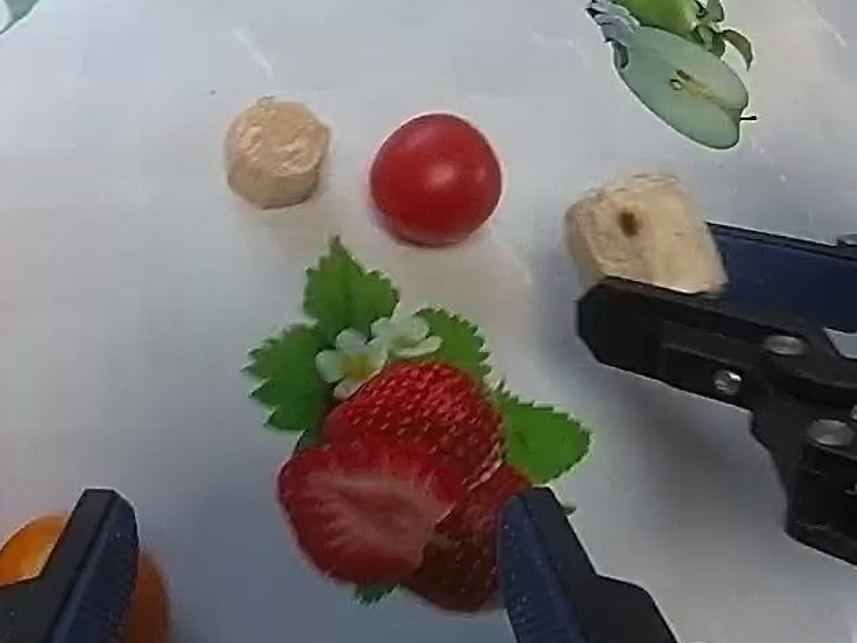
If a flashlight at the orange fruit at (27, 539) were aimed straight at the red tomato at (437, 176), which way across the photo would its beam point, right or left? right
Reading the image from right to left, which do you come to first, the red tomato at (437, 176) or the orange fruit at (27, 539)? the red tomato
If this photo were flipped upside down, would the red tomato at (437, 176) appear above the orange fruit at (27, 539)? no
